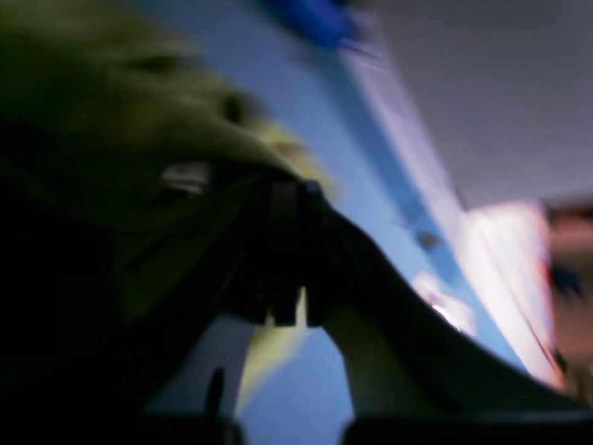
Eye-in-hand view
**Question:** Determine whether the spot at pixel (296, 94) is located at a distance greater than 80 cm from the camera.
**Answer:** no

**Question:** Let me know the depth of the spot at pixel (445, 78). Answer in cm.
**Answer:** Somewhere near 59.3 cm.

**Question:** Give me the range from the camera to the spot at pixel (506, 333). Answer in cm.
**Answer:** Its depth is about 74.8 cm.

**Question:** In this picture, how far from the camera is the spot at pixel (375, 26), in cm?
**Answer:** The spot at pixel (375, 26) sits about 56.3 cm away.

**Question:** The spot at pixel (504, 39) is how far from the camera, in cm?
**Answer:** The camera is 54.4 cm from the spot at pixel (504, 39).

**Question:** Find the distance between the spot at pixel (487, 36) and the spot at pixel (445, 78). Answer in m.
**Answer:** That's roughly 0.085 m.

